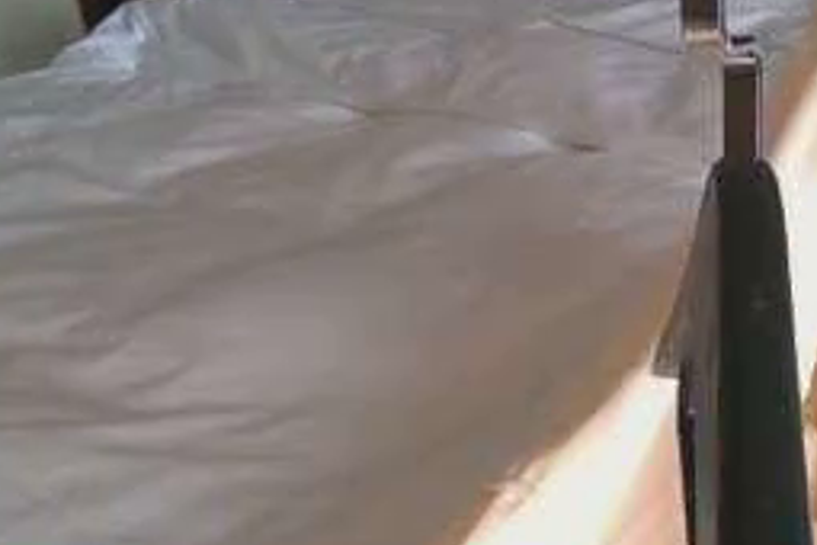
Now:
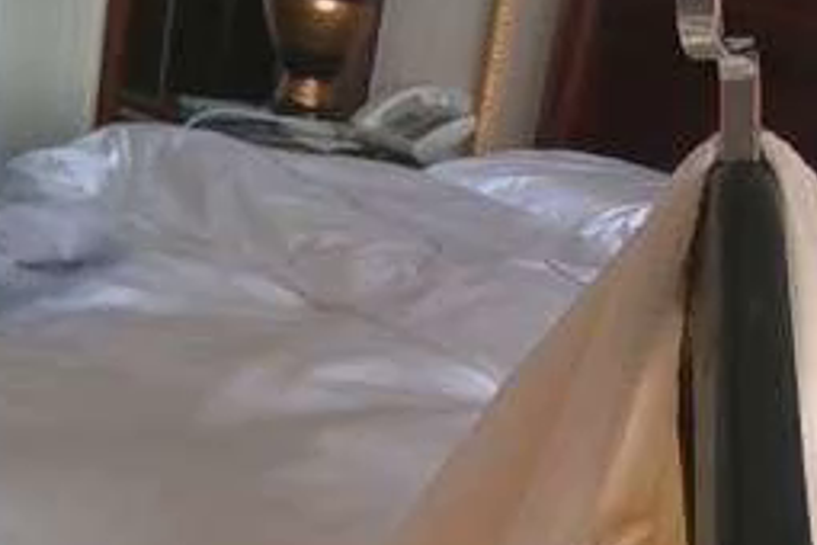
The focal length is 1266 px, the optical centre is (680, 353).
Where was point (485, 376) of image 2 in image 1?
[531, 135]
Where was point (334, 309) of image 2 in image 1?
[386, 112]
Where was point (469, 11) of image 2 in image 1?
out of view
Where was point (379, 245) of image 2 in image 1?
[402, 45]
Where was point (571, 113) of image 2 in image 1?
out of view
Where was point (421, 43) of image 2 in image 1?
out of view
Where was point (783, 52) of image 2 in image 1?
out of view
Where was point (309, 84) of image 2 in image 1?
out of view
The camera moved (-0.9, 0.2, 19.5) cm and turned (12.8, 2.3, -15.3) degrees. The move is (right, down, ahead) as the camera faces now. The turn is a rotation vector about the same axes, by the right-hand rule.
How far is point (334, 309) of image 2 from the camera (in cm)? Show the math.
In image 1: (386, 112)
Lens distortion: small
With the camera's turn undone = (386, 112) rotated by (-12.8, -2.3, 15.3) degrees = (376, 319)
Parallax in x = 376 − 334 = 42 px
Pixels from centre = 376 − 680 = -304 px
Depth = (focal length × move right − pixels from centre × move ahead) ÷ parallax = (1266 × (-0.9) − (-304) × 19.5) ÷ 42 = (-1139.4 − (-5928)) ÷ 42 = 4788.6 ÷ 42 = 114.0 cm
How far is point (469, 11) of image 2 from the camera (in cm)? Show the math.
In image 1: out of view, so can't triangulate
Depth by eye ≈ 260.2 cm
